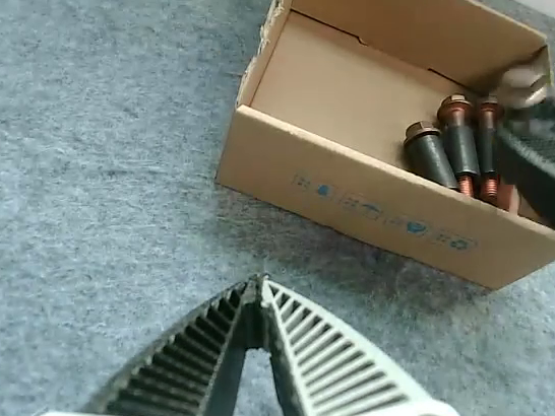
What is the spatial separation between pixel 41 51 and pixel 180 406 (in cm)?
20.6

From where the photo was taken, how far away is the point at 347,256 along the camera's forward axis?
0.213m

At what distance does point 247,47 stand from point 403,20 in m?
0.094

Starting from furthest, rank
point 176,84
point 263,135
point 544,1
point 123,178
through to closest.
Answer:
1. point 544,1
2. point 176,84
3. point 123,178
4. point 263,135

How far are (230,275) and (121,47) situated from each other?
0.451 feet

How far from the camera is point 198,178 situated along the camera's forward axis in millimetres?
213

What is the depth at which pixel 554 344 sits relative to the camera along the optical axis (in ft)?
0.720

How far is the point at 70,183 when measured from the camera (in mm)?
194

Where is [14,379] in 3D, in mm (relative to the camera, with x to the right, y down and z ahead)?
(-87, 57, 152)

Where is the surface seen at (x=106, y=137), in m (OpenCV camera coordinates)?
(-0.078, -0.032, 0.211)

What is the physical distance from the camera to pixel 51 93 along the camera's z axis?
215 millimetres

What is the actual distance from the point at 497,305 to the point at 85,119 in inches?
8.45

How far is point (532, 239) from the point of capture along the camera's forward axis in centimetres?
18.6

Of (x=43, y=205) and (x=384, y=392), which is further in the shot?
(x=43, y=205)

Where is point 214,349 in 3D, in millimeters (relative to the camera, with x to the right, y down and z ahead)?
(-14, 31, 101)

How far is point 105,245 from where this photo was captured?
0.185m

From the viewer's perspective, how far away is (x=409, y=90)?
28.6 cm

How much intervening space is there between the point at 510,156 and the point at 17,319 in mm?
186

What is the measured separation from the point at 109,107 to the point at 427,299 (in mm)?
176

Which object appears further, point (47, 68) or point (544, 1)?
point (544, 1)

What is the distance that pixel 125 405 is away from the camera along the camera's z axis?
8.3cm

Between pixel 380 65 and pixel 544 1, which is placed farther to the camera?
pixel 544 1

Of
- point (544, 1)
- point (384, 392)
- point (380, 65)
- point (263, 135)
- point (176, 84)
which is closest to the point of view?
point (384, 392)
